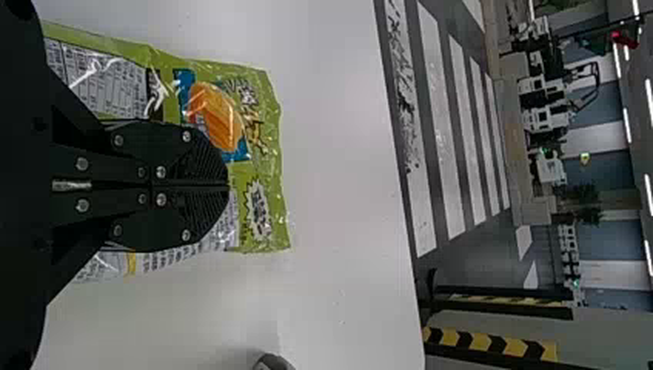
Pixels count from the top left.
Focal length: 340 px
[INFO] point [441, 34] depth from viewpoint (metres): 3.60
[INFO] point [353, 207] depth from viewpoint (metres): 0.47
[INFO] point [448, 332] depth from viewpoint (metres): 2.18
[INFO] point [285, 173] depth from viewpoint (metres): 0.37
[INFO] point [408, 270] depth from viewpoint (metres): 0.58
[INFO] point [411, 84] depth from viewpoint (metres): 2.74
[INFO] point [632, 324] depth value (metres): 2.03
